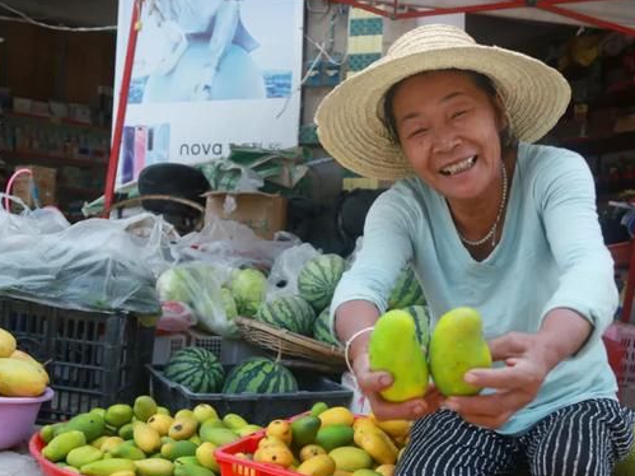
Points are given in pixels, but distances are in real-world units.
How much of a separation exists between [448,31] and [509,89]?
0.23m

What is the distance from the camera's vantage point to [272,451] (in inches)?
81.8

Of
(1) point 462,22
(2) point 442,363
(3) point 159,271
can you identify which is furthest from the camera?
(1) point 462,22

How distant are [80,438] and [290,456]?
82 cm

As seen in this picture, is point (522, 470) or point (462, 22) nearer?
point (522, 470)

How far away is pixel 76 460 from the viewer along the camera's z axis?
7.93 ft

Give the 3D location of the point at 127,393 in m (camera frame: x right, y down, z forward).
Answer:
(-0.76, 0.63, 3.15)

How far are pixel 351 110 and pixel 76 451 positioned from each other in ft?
4.49

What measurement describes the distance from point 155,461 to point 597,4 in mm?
3598

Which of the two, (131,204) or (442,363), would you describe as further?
(131,204)

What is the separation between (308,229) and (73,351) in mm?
2852

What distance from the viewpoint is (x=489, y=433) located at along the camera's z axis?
189 centimetres

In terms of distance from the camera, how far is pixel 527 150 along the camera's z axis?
205 centimetres

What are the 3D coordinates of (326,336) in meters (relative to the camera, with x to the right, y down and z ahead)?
(0.04, 0.46, 3.65)

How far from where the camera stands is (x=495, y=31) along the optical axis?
674 cm

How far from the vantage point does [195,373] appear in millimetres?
3160

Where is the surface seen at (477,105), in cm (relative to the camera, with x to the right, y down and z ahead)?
(38, -32, 188)

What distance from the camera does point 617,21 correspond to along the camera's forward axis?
4.58 metres

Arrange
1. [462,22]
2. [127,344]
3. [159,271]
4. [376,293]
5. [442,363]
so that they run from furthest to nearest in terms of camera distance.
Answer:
[462,22], [159,271], [127,344], [376,293], [442,363]

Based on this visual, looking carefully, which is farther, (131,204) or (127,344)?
(131,204)

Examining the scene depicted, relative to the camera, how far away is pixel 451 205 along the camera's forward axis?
79.5 inches

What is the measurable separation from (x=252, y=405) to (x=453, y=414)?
1.24 metres

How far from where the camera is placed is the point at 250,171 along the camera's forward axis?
5.50 meters
